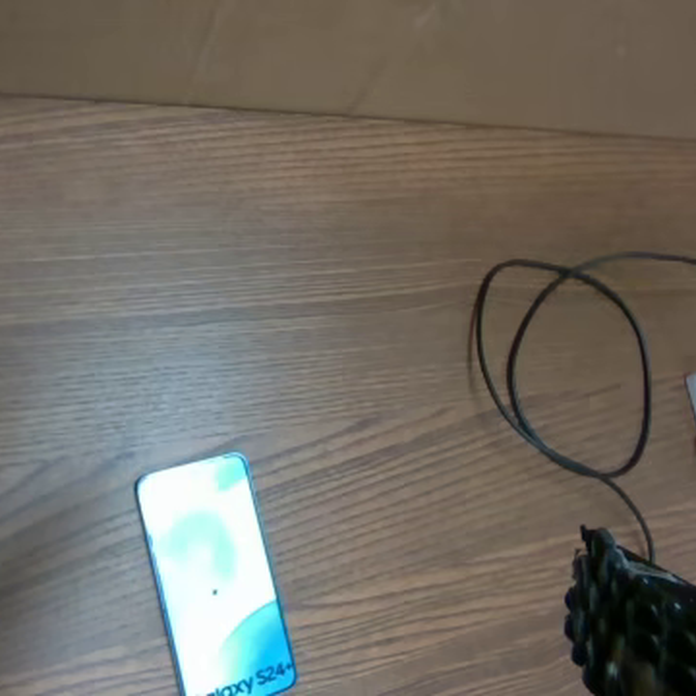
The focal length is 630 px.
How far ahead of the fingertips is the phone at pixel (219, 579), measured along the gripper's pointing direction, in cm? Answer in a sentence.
The forward offset of the phone at pixel (219, 579) from the gripper's fingertips along the approach axis is 23.0 cm.
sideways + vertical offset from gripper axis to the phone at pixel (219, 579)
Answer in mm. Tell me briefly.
Go 41 mm to the left and 242 mm down.
